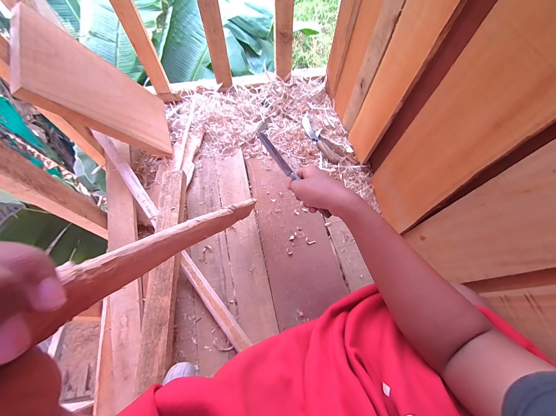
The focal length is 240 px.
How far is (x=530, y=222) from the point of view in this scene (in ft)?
1.008

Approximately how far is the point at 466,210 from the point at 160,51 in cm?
164.4

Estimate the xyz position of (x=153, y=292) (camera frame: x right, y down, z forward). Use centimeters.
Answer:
(-25.1, 17.1, 47.6)

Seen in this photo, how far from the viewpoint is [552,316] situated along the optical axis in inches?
12.02

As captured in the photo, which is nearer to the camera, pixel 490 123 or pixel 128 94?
pixel 490 123

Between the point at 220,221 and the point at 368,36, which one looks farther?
the point at 368,36

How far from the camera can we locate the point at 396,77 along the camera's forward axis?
49.6cm

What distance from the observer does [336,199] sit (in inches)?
14.17

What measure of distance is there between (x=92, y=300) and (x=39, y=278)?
63mm

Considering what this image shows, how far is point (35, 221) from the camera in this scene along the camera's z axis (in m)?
0.703

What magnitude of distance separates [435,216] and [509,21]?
30.3 centimetres

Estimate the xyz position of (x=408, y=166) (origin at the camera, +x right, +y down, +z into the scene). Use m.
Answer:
(0.284, -0.091, 0.515)

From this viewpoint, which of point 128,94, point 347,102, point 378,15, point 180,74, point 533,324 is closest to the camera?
point 533,324

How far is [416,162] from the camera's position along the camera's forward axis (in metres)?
0.494

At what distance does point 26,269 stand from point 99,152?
27.23 inches

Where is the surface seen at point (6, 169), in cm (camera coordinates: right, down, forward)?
(-43.0, -6.2, 37.3)

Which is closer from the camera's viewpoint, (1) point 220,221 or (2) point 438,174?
(1) point 220,221

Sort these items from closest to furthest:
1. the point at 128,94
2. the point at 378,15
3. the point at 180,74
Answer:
the point at 378,15 < the point at 128,94 < the point at 180,74

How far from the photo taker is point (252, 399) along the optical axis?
1.070 ft

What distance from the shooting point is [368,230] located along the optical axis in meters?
0.350

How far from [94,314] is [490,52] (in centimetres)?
81.3

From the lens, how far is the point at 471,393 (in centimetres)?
26.8

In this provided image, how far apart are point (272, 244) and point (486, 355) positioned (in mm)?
428
